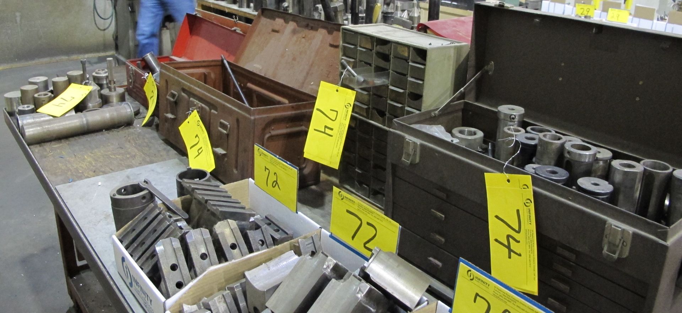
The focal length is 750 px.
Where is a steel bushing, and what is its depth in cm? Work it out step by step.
Position in the image: (653, 189)
Endpoints: (650, 219), (657, 160)
Apparent size = √((657 − 650)² + (219 − 160)²) = 59 px
Real size ≈ 8.4 cm
Distance from the camera = focal length × real size ÷ apparent size = 750 × 8.4 ÷ 59 = 106.8 cm
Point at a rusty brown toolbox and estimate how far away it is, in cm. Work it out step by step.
Position in the image: (237, 117)
Endpoints: (162, 83), (318, 165)
Apparent size = √((318 − 162)² + (165 − 83)²) = 176 px
Real size ≈ 35.6 cm
Distance from the camera = focal length × real size ÷ apparent size = 750 × 35.6 ÷ 176 = 151.7 cm
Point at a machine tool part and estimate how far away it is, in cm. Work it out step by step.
Position in the image: (77, 123)
Endpoints: (25, 134), (132, 114)
Apparent size = √((132 − 25)² + (134 − 114)²) = 109 px
Real size ≈ 25.4 cm
Distance from the camera = focal length × real size ÷ apparent size = 750 × 25.4 ÷ 109 = 174.8 cm
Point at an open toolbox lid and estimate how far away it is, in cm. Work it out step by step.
Position in the image: (292, 50)
Endpoints: (245, 40), (338, 59)
Apparent size = √((338 − 245)² + (59 − 40)²) = 95 px
Real size ≈ 22.8 cm
Distance from the camera = focal length × real size ÷ apparent size = 750 × 22.8 ÷ 95 = 180.0 cm
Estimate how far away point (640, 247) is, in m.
0.95
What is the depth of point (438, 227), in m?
1.19
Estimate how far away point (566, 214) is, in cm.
101.5
